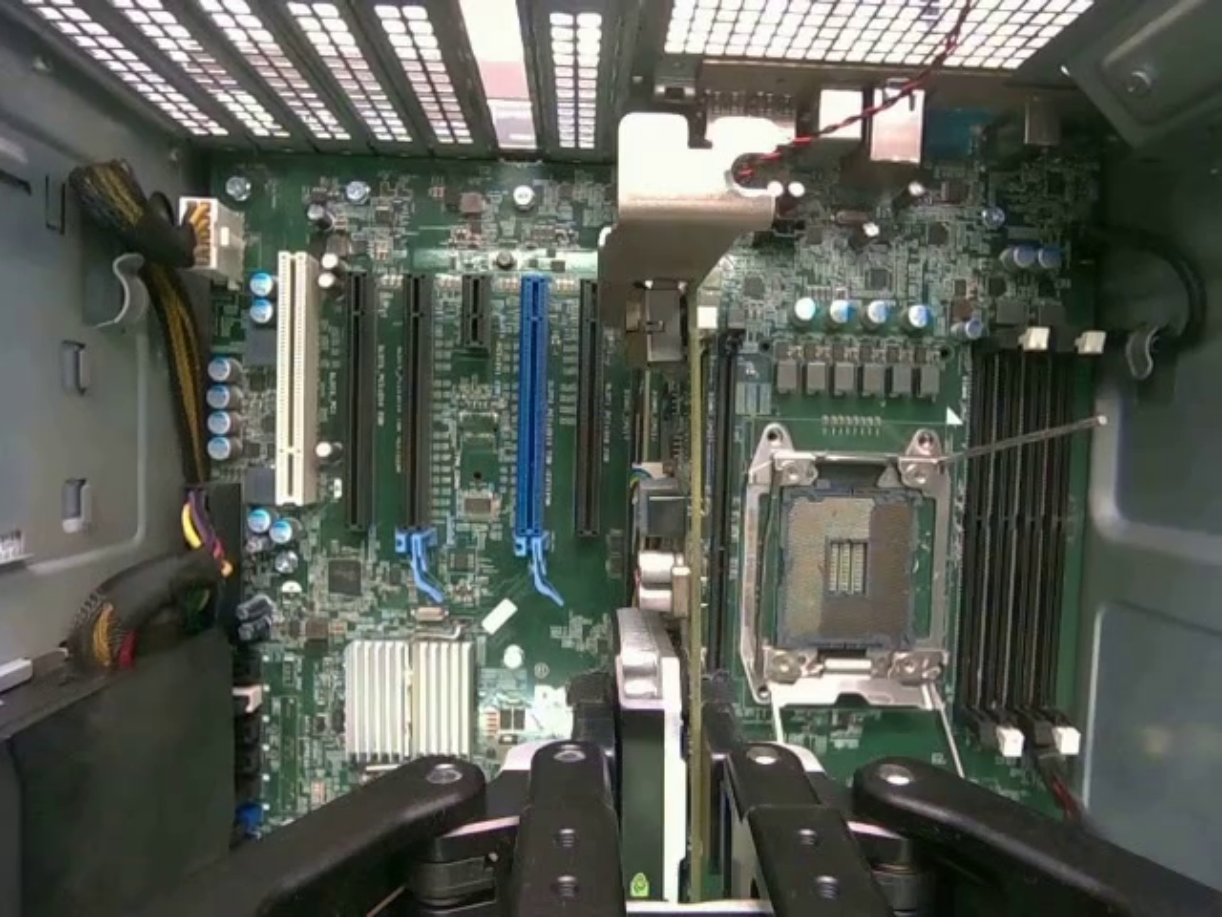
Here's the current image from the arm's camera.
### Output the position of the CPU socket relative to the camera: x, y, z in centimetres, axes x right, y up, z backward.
8.5, -3.2, -27.5

